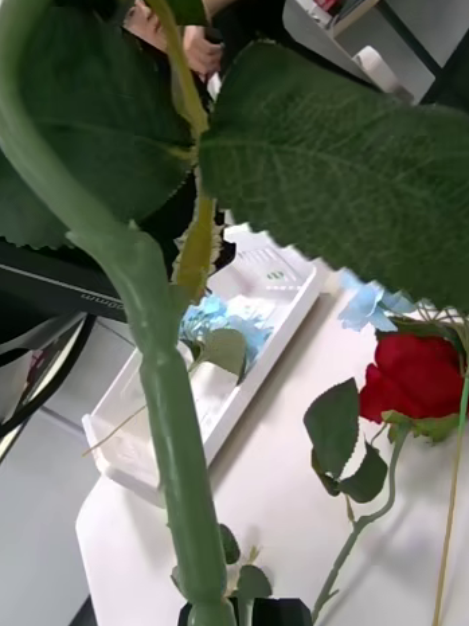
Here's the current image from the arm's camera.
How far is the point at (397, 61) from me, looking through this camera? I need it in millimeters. 2627
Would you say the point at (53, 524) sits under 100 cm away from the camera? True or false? false
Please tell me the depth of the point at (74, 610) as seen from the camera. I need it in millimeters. 2444
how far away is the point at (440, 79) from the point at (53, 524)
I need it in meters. 2.483
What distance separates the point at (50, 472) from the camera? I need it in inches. 90.6
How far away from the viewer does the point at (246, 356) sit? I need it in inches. 26.4
